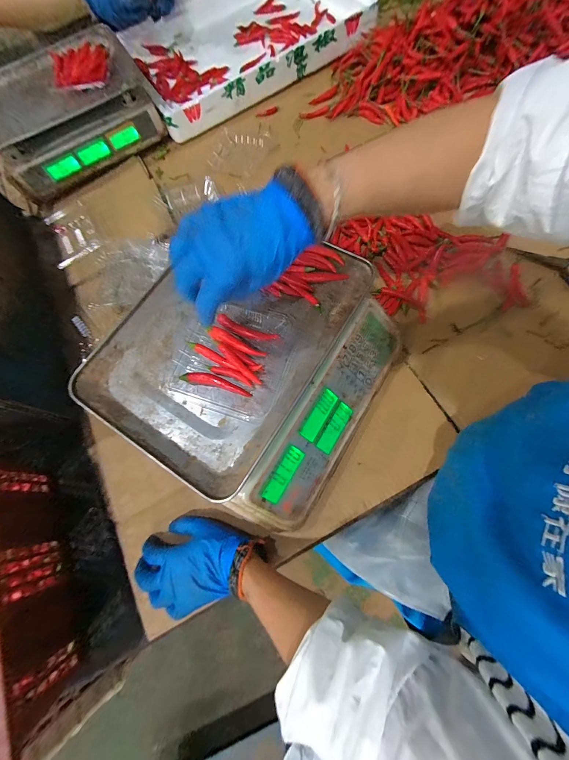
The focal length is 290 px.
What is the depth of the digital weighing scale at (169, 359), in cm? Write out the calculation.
Edge pixels: (342, 249), (199, 495)
Actual size ≈ 36.7 cm
Apparent size = sqrt((342 - 199)^2 + (495 - 249)^2) = 285 px
Distance = focal length * actual size / apparent size = 290 * 36.7 / 285 = 37.3 cm
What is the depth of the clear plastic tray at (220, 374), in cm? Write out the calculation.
Edge pixels: (173, 358), (287, 358)
Actual size ≈ 13.4 cm
Apparent size = 287 - 173 = 114 px
Distance = focal length * actual size / apparent size = 290 * 13.4 / 114 = 34.1 cm
